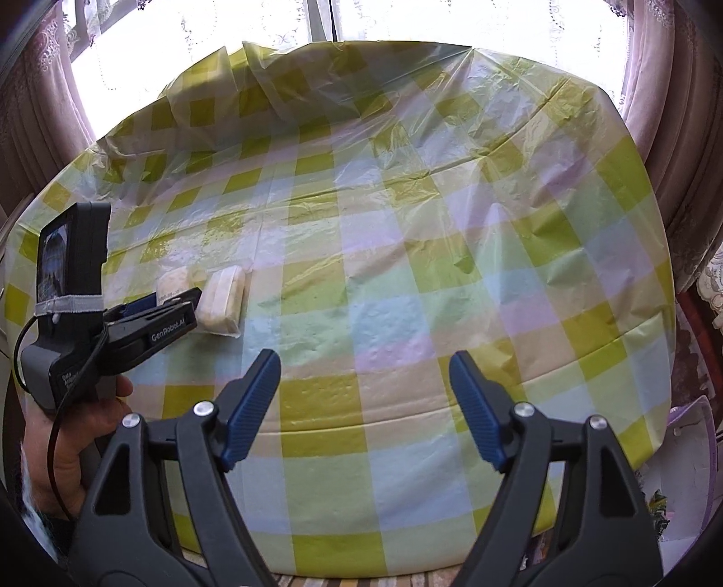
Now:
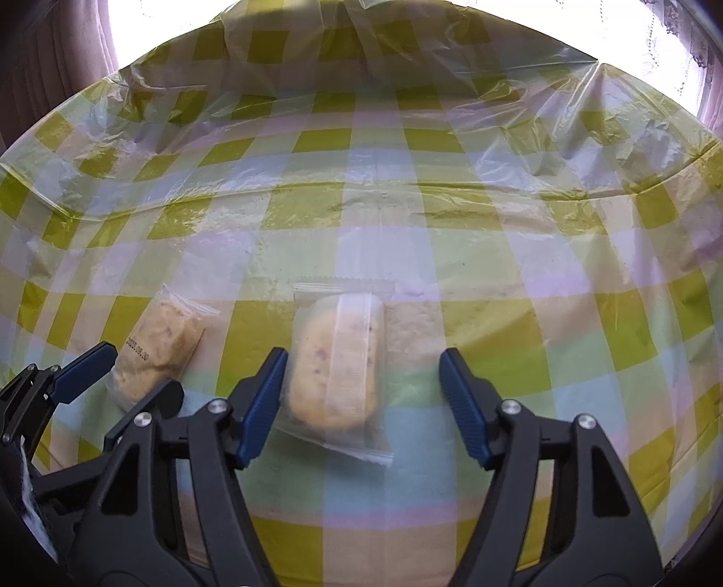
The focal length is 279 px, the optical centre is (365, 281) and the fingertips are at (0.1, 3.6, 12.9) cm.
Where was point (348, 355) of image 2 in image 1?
[222, 292]
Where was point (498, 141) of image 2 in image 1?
[364, 150]
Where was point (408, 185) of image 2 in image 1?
[284, 202]
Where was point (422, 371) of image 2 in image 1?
[267, 300]
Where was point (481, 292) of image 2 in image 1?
[311, 256]
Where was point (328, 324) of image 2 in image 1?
[216, 281]
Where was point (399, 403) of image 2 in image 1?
[252, 315]
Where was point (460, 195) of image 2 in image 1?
[315, 201]
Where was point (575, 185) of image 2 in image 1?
[420, 167]
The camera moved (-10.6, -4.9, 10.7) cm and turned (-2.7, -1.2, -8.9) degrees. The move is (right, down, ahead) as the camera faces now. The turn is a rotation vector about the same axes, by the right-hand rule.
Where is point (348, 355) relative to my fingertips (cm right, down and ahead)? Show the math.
Same point in image 1: (222, 292)
Lens distortion: too large to triangulate
Depth by eye ≈ 10.6 cm
Right of the camera = (x - centre x) × depth / focal length = (348 - 365) × 10.6 / 279 = -0.6 cm
Down from the camera = (y - centre y) × depth / focal length = (355 - 281) × 10.6 / 279 = 2.8 cm
Offset = (right, down, depth) - fingertips = (-0.6, 2.8, 10.6) - (0.1, 3.6, 12.9) = (-0.7, -0.8, -2.3) cm
Between the fingers? maybe
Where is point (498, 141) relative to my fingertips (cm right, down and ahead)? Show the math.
Same point in image 1: (364, 150)
Lens distortion: too large to triangulate
Depth by eye ≈ 24.5 cm
Right of the camera ≈ 14.2 cm
Down from the camera ≈ -14.9 cm
Offset = (right, down, depth) - fingertips = (14.2, -14.9, 24.5) - (0.1, 3.6, 12.9) = (14.1, -18.5, 11.6) cm
Between the fingers? no
